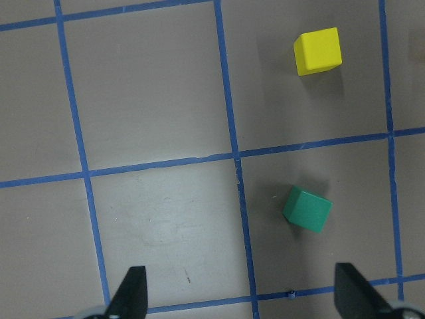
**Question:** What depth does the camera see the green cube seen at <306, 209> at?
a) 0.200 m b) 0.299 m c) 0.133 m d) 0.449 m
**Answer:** d

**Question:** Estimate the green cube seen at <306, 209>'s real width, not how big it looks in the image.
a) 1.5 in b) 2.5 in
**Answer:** b

